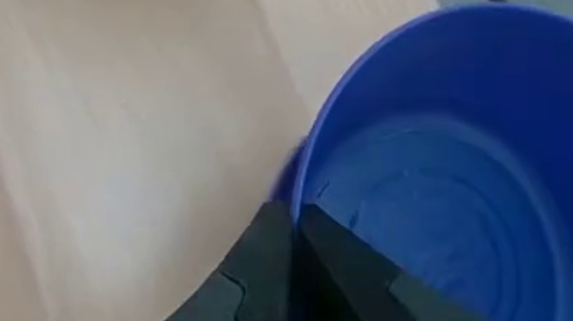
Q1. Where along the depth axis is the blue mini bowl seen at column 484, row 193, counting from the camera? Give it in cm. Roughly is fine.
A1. Around 16 centimeters.

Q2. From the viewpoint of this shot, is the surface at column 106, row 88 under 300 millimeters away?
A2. Yes.

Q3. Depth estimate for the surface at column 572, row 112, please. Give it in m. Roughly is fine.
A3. The surface at column 572, row 112 sits about 0.16 meters away.

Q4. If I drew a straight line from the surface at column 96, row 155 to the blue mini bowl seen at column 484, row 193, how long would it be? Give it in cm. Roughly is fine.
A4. ~12 centimeters

